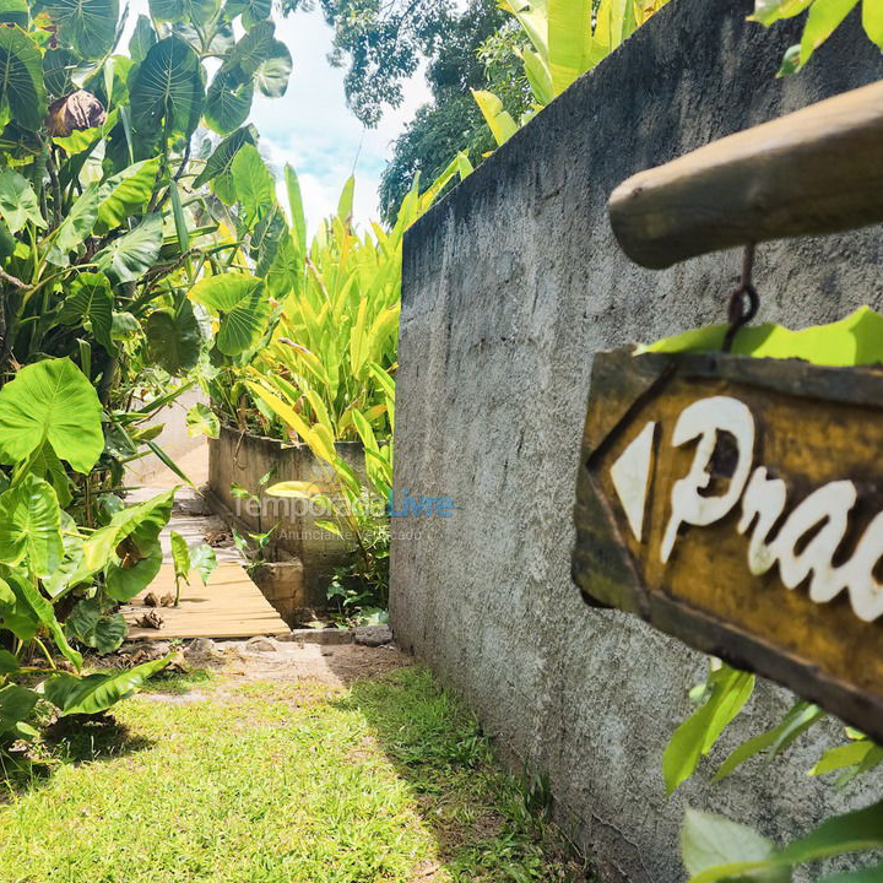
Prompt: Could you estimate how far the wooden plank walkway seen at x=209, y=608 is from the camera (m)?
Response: 4.14 meters

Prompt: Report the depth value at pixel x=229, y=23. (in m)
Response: 3.30 meters

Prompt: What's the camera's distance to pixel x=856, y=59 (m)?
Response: 1.61 meters

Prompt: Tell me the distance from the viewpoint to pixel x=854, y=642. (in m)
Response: 0.84 meters

